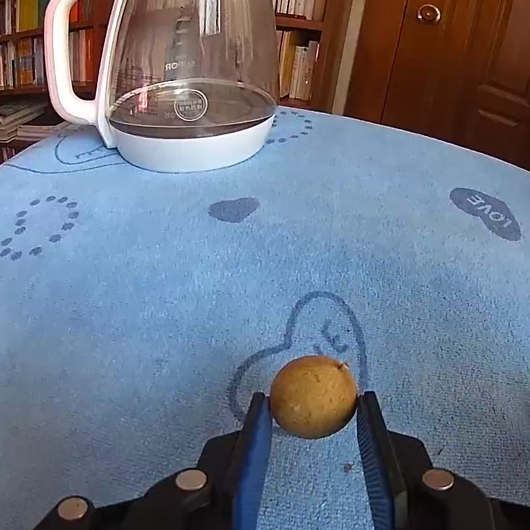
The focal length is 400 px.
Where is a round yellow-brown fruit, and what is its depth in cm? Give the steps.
Position in the image: (312, 390)
Edges: (270, 396), (356, 396)
Size in the image = 356 − 270 = 86 px
Physical size ≈ 2.5 cm
Distance = focal length × physical size ÷ size in the image = 400 × 2.5 ÷ 86 = 11.6 cm
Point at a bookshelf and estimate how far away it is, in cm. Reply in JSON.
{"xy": [326, 30], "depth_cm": 92.4}
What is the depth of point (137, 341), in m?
0.167
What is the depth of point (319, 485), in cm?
13.7
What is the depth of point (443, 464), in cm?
15.0
